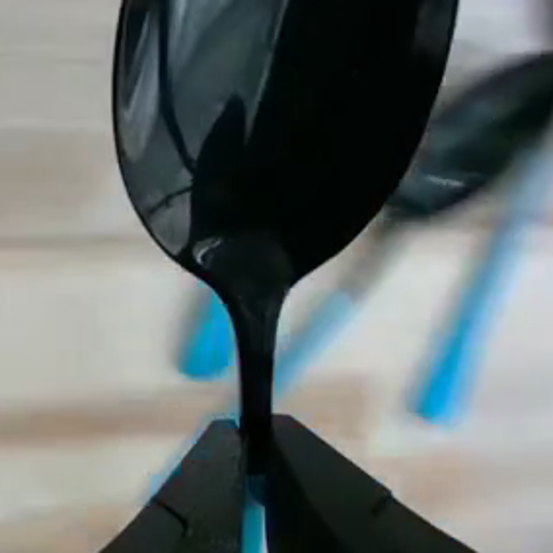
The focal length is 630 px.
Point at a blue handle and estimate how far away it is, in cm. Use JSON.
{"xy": [456, 365], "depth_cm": 25.1}
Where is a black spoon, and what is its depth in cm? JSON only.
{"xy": [265, 145], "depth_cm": 9.0}
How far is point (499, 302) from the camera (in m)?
0.242
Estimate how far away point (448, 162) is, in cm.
19.0
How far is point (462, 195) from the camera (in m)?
0.198
